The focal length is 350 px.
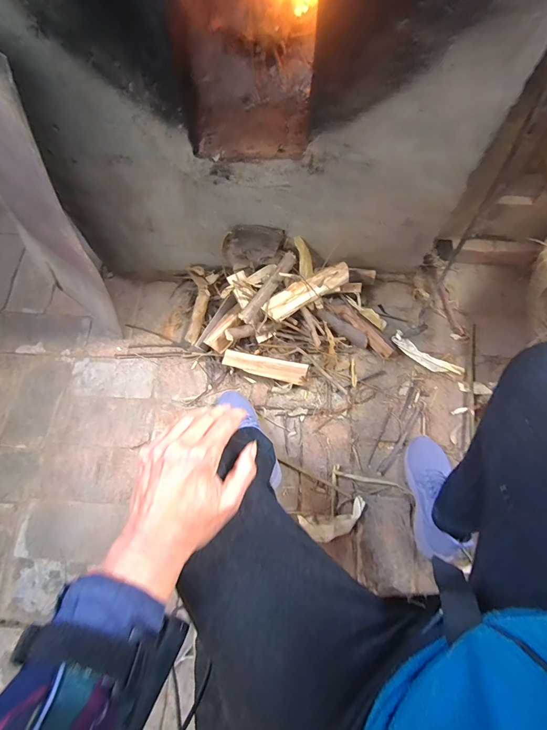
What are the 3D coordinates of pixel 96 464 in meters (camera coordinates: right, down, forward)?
(-0.394, 0.221, 0.772)

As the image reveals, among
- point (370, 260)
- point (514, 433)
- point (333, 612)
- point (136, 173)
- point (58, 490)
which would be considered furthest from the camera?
point (370, 260)

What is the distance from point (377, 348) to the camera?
33.68 inches

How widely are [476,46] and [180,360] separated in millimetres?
779

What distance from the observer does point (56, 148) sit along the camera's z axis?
64.4 cm

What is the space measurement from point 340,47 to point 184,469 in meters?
0.60

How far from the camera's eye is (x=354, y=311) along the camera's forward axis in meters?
0.83

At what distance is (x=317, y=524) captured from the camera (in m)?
0.72

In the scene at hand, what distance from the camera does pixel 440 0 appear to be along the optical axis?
0.43m

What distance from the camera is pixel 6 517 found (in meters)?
0.75

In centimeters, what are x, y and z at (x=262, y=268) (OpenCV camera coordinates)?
(-2.6, -23.6, 84.7)

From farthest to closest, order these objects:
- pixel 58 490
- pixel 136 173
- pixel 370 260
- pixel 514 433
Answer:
1. pixel 370 260
2. pixel 58 490
3. pixel 136 173
4. pixel 514 433

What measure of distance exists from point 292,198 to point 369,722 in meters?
0.78

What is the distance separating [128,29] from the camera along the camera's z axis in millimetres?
466

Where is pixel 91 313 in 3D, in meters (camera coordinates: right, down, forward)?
(-0.491, -0.139, 0.934)

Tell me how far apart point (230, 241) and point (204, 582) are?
0.72 meters

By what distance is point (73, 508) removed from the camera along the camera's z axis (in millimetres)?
742

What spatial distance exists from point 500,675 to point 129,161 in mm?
833

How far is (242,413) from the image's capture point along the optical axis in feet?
1.10

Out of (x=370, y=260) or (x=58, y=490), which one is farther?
(x=370, y=260)

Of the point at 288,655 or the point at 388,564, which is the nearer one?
the point at 288,655

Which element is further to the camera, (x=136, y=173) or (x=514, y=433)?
(x=136, y=173)

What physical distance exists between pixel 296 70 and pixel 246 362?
614 mm
